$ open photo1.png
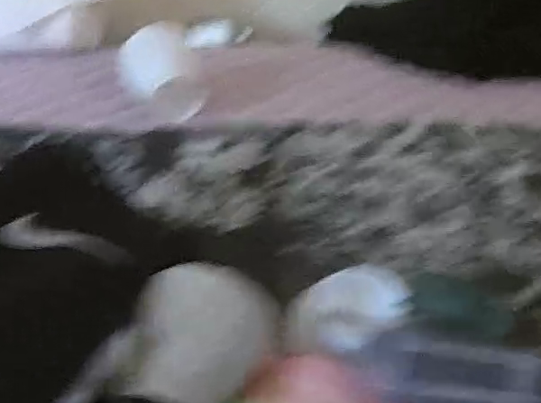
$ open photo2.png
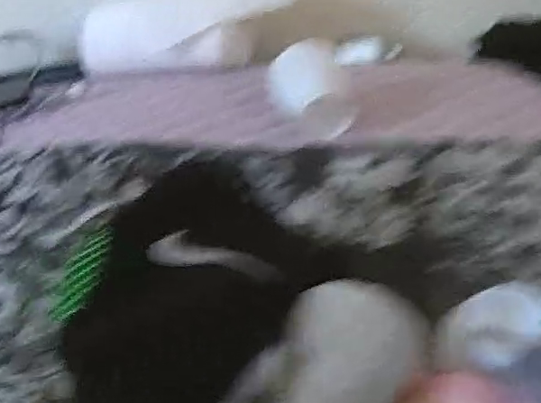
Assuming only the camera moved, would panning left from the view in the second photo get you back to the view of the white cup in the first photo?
no
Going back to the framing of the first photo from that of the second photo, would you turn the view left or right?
right
